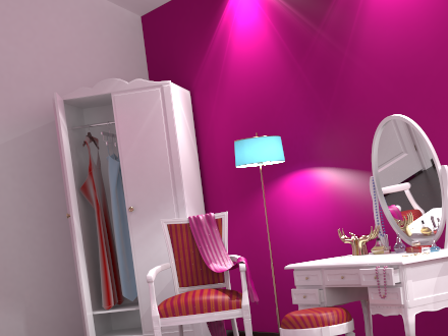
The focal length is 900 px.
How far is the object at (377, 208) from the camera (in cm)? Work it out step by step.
Opposite edges: (370, 177), (382, 239)
Physical size: about 32.6 cm
Size in pixels = sqrt((382 - 370)^2 + (239 - 177)^2) = 63 px
Distance from the camera = focal length * physical size / size in pixels = 900 * 32.6 / 63 = 465.7 cm
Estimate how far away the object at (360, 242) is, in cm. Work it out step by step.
Opposite edges: (338, 234), (377, 234)
Physical size: about 20.2 cm
Size in pixels = 377 - 338 = 39 px
Distance from the camera = focal length * physical size / size in pixels = 900 * 20.2 / 39 = 466.2 cm
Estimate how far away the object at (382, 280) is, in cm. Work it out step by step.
Opposite edges: (382, 266), (382, 299)
Physical size: about 14.2 cm
Size in pixels = 299 - 266 = 33 px
Distance from the camera = focal length * physical size / size in pixels = 900 * 14.2 / 33 = 387.3 cm
